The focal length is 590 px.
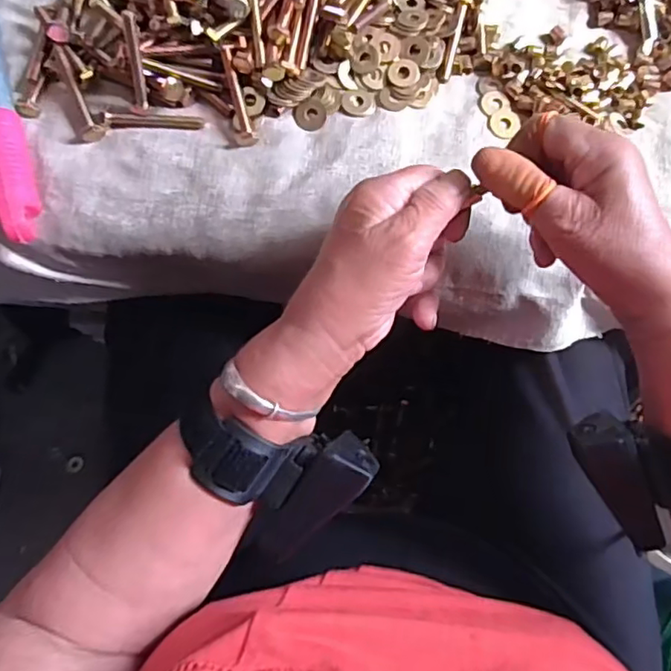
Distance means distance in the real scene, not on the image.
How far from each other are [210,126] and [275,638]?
0.300 metres

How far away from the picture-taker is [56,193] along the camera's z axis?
0.393 m

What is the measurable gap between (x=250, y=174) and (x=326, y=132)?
58mm

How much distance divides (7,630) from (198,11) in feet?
1.176

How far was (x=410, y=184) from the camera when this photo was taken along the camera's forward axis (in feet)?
0.987

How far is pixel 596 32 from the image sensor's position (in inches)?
15.53

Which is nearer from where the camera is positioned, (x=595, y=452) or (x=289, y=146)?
(x=595, y=452)

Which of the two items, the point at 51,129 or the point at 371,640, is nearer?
the point at 371,640

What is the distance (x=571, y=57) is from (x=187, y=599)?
0.413 m

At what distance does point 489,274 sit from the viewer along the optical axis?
0.382 meters

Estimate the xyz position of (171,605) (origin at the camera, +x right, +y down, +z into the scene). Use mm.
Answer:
(-78, 130, 323)

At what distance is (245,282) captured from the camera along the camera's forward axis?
17.31 inches

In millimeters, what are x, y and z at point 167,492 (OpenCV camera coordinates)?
(-78, 72, 307)

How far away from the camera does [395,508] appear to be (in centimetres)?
63.7

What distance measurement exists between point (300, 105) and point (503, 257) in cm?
17.1

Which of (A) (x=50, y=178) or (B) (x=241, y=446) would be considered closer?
(B) (x=241, y=446)

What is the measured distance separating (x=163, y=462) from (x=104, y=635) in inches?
3.16

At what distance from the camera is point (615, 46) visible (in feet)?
1.274

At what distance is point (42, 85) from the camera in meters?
0.405

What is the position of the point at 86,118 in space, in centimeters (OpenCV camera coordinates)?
(-16.0, -14.4, 39.2)

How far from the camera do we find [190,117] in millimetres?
399
